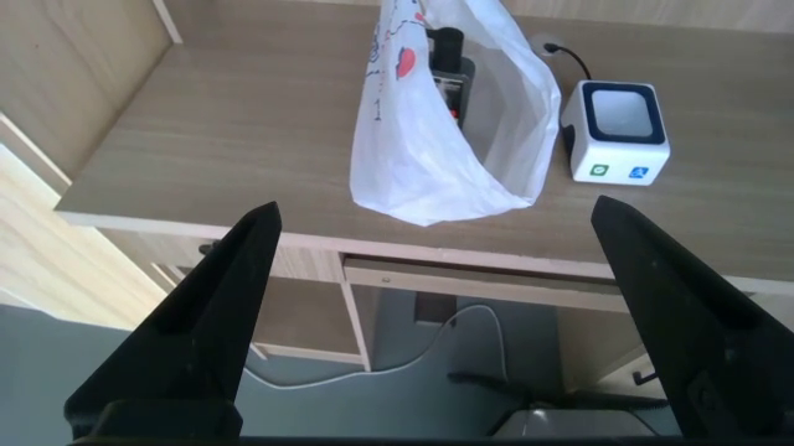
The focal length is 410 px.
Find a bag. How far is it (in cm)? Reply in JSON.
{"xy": [431, 175], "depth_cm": 35.6}
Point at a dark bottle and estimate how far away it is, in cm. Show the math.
Position in the image: (450, 66)
Edge pixels: (440, 29), (466, 107)
Apparent size = √((466 - 440)² + (107 - 29)²) = 82 px
Real size ≈ 8.9 cm
Distance from the camera = focal length · real size / apparent size = 410 · 8.9 / 82 = 44.5 cm
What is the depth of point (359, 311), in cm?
71.6
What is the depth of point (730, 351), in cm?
7.7
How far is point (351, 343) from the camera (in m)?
0.960
